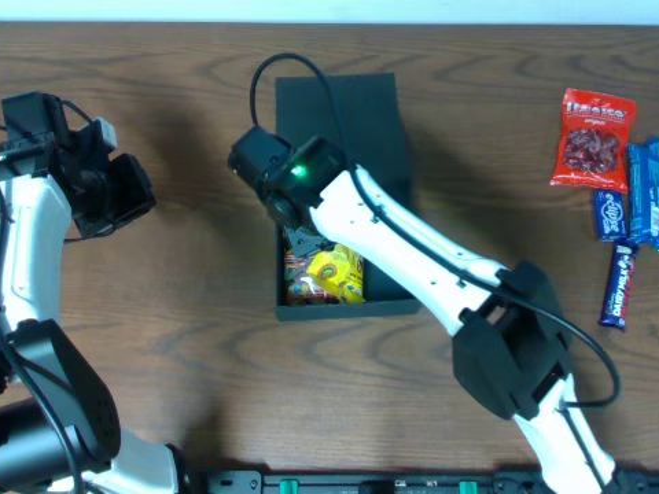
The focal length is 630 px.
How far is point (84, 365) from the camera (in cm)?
46.9
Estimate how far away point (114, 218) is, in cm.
74.4
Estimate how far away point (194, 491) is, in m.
0.704
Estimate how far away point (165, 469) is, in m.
0.660
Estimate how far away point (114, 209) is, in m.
0.725
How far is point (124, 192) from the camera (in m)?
0.736
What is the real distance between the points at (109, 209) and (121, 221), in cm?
3.6
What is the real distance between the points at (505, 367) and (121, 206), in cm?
48.4
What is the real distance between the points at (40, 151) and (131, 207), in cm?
17.2
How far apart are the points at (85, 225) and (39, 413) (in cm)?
34.8
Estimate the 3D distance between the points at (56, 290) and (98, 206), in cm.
20.2
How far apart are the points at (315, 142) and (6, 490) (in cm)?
37.5
